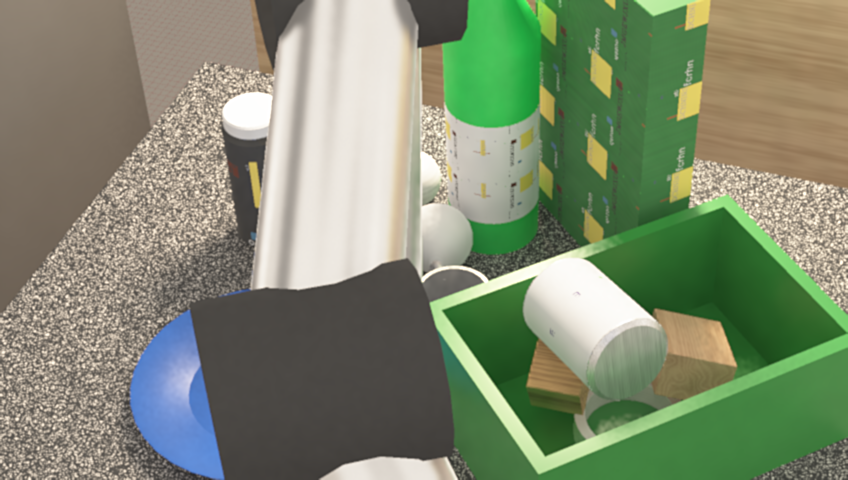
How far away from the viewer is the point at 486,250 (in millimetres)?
1490

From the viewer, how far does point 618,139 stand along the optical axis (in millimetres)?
1346

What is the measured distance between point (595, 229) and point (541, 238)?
0.241ft

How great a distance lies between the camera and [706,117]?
172.5 centimetres

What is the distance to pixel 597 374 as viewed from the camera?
118.7 centimetres

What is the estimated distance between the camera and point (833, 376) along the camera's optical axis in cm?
123.7

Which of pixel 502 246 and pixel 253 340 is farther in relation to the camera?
pixel 502 246

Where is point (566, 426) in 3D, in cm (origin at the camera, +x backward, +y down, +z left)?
(-132.3, 16.0, -12.2)

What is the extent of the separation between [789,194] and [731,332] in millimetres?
211

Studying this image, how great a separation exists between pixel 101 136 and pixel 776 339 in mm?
823

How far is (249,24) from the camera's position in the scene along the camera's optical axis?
348.4 centimetres

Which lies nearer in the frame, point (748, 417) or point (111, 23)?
point (748, 417)

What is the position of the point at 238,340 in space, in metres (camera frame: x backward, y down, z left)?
(-0.589, 0.038, 0.071)

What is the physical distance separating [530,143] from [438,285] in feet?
0.540

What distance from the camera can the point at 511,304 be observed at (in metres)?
1.303

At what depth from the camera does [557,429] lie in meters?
1.321

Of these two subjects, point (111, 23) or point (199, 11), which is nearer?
point (111, 23)
